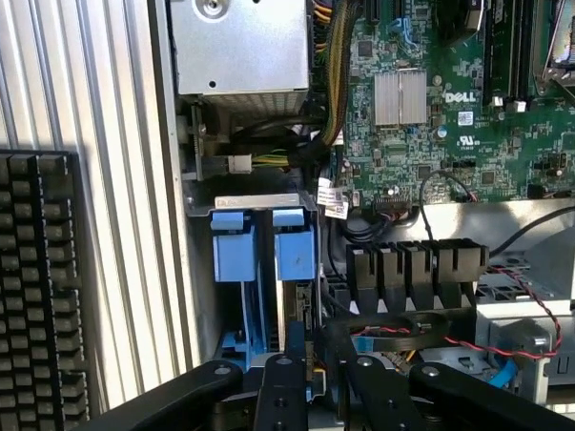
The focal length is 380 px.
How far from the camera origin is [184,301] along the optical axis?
0.19 meters

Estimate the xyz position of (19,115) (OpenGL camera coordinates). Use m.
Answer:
(-0.248, 0.092, -0.344)

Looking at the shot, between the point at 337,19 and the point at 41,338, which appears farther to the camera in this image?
the point at 41,338

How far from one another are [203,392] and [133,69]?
32.9 centimetres

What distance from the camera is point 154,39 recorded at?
0.564ft

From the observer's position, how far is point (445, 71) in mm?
321

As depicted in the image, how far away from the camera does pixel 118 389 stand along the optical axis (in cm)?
39.9

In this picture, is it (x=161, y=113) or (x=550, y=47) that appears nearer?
(x=161, y=113)

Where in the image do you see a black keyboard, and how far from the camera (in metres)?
[31, 280], 0.333 metres

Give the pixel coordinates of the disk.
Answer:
(297, 314)

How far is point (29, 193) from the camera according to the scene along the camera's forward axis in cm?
31.9

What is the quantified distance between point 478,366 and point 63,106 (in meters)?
0.41

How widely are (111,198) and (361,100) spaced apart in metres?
0.25

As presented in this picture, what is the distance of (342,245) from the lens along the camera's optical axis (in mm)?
348

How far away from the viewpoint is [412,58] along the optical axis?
319 mm

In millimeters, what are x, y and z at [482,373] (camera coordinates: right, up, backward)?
(141, -114, -266)

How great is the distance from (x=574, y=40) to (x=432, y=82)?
124 mm

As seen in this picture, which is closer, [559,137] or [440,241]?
[440,241]

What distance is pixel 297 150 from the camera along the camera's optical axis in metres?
0.27
